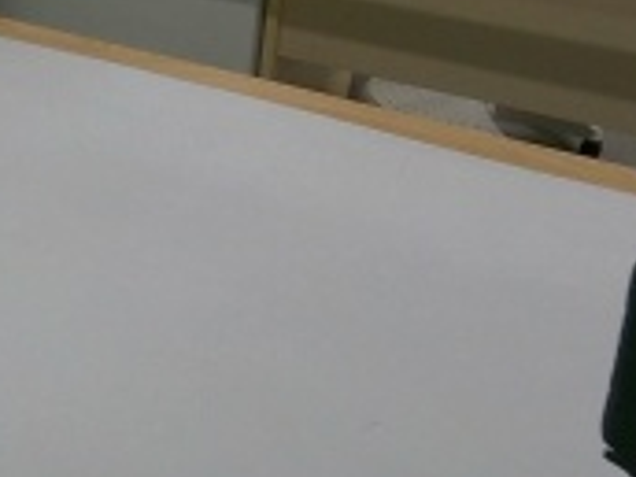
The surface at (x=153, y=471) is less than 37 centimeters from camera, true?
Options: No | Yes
Yes

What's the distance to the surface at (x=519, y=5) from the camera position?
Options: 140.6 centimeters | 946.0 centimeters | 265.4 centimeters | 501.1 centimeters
140.6 centimeters

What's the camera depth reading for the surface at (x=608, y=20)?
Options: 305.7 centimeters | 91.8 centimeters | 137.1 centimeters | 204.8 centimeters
137.1 centimeters

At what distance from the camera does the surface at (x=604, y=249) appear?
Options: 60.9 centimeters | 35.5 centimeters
35.5 centimeters

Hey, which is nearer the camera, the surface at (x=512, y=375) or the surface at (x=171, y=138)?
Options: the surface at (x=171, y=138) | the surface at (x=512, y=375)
the surface at (x=512, y=375)

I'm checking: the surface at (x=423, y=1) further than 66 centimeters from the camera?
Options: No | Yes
Yes

